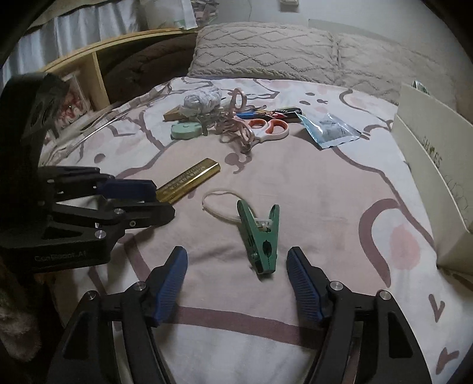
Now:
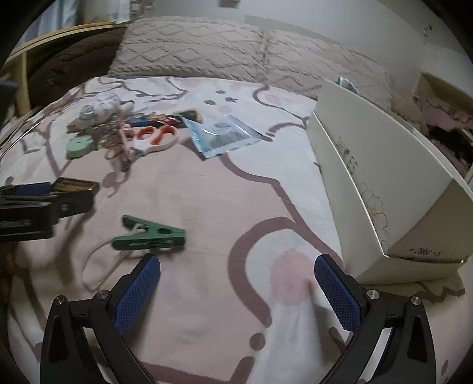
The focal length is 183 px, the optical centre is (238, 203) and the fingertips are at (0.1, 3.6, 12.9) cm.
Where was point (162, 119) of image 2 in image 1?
[269, 114]
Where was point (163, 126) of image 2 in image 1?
[272, 119]
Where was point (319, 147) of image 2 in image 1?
[406, 147]
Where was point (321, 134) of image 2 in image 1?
[407, 135]
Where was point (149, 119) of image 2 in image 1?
[255, 112]
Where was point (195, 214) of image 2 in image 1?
[327, 191]
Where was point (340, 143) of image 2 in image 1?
[425, 142]
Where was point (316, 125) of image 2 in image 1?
[401, 127]
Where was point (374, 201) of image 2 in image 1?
[457, 188]
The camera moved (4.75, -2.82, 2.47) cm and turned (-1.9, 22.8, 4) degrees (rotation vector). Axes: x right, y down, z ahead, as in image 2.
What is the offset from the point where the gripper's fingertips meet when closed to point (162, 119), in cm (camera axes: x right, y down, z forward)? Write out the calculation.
Match in image 1: (269, 114)
Lens distortion: too large to triangulate
Estimated depth ≈ 23.4 cm
Right of the camera ≈ -11.3 cm
Down from the camera ≈ -12.4 cm
Offset = (right, down, depth) - fingertips = (-11.3, -12.4, 23.4) - (0.1, 3.6, 12.9) = (-11.4, -16.0, 10.5) cm
Would closing now pinch that exact spot? no
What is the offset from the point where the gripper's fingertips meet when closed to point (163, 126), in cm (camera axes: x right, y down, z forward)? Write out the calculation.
Match in image 1: (272, 119)
Lens distortion: too large to triangulate
Estimated depth ≈ 22.7 cm
Right of the camera ≈ -10.7 cm
Down from the camera ≈ -11.0 cm
Offset = (right, down, depth) - fingertips = (-10.7, -11.0, 22.7) - (0.1, 3.6, 12.9) = (-10.8, -14.6, 9.8) cm
Would closing now pinch that exact spot? no
